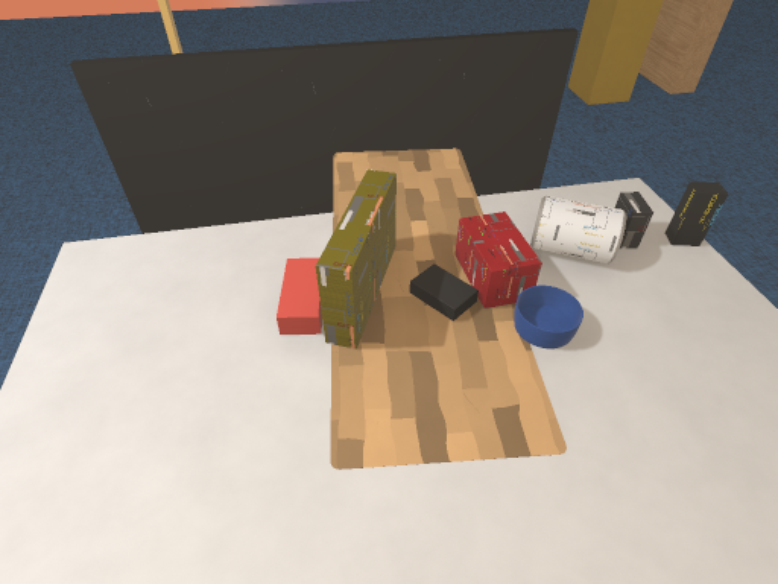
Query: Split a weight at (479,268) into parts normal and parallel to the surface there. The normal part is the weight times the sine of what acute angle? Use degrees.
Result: 1 deg
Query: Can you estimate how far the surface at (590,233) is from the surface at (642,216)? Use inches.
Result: 4 inches
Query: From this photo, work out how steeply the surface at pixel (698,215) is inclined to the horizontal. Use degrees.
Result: 90 deg
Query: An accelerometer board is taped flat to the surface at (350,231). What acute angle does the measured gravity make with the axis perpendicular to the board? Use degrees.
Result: 0 deg
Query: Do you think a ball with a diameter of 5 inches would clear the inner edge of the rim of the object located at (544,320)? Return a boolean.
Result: false
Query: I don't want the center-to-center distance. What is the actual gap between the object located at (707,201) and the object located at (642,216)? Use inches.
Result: 2 inches
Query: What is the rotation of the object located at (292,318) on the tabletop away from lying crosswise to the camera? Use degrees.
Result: 88 deg
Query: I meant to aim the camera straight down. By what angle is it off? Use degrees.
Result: 46 deg
